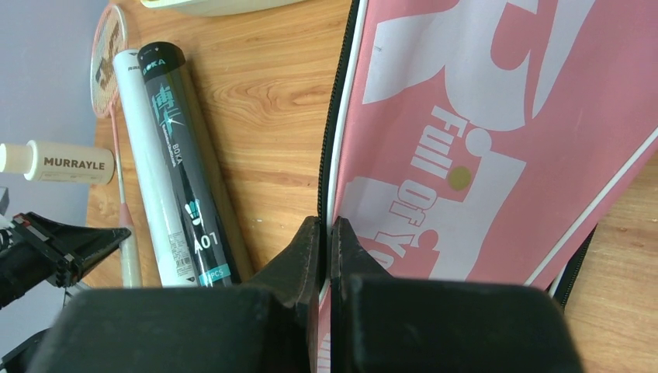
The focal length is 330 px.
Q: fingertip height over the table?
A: 17.2 cm
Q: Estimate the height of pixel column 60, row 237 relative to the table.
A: 13.1 cm
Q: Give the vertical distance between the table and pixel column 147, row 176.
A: 5.9 cm
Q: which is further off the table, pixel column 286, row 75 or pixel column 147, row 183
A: Pixel column 147, row 183
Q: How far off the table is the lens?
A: 29.2 cm
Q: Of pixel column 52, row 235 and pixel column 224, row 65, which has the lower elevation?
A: Pixel column 224, row 65
